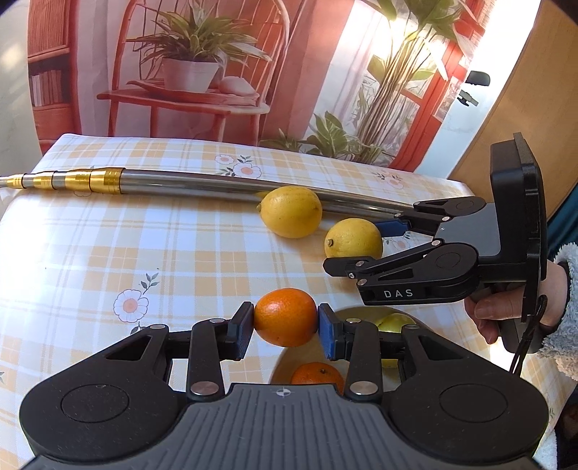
the lemon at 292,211 is the destination; in depth from the camera, the orange at 285,313 goes farther
Toward the orange at 285,313, the lemon must move in the image in this vertical direction: down.
